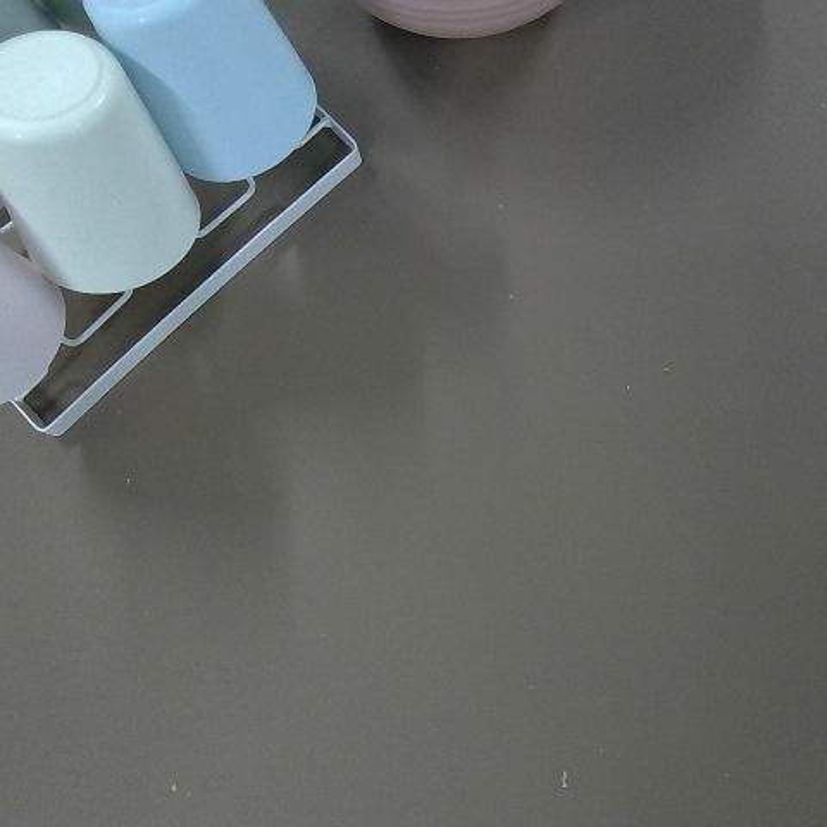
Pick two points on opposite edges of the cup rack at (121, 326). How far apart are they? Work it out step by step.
True span ≈ 23.2 cm
Edge pixels: (15, 406), (332, 119)
Apparent span = sqrt((332 - 15)^2 + (406 - 119)^2) = 428 px
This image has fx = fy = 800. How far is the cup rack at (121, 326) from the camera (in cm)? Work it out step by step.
Distance = focal length * true span / apparent span = 800 * 23.2 / 428 = 43.4 cm
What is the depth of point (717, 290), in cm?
42.6
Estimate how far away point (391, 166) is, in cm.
45.1
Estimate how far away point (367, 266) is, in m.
0.44
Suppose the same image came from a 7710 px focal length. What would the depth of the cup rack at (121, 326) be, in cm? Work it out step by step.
Distance = focal length * true span / apparent span = 7710 * 23.2 / 428 = 417.9 cm
